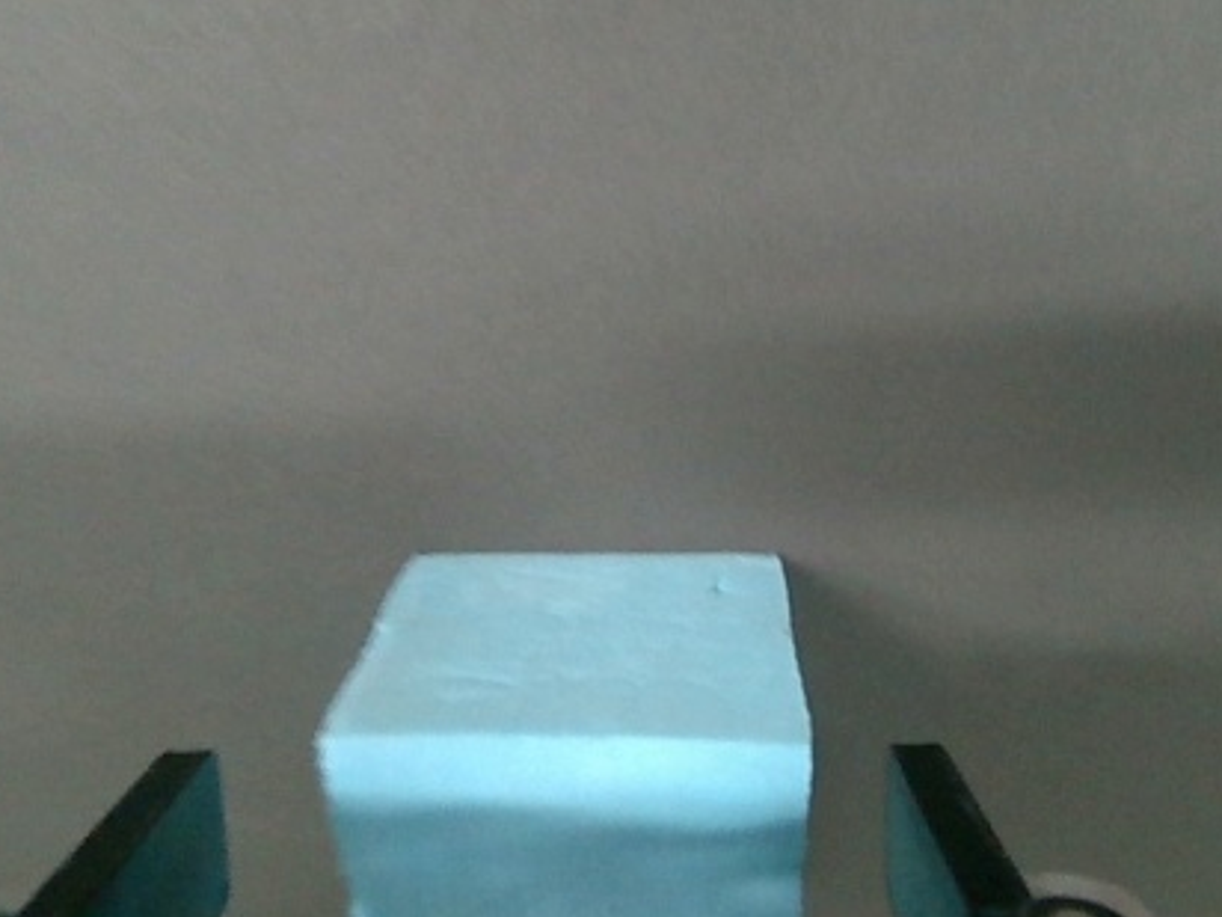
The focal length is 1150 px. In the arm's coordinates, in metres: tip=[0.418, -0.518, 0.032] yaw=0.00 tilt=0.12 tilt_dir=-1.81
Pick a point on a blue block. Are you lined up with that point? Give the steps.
Blue block: at (567, 764)
Going straight down, the gripper lands at: (560, 824)
Offset right in the picture ≈ 0.003 m
Offset up in the picture ≈ 0.022 m
Picture right, in the arm's axes = (cos(yaw), sin(yaw)) = (cos(0.00), sin(0.00)) = (1.000, 0.000)
Picture up, in the arm's axes = (-sin(yaw), cos(yaw)) = (0.000, 1.000)
Move = offset right × picture right + offset up × picture up = 0.003 × (1.000, 0.000) + 0.022 × (0.000, 1.000) = (0.003, 0.022) m
Target = tip + move = (0.418, -0.518) + (0.003, 0.022) = (0.421, -0.496) m
Length of the move = √(0.003² + 0.022²) = 0.022 m
Lined up (within 0.02 m)? 0.022 ≥ 0.02, so no
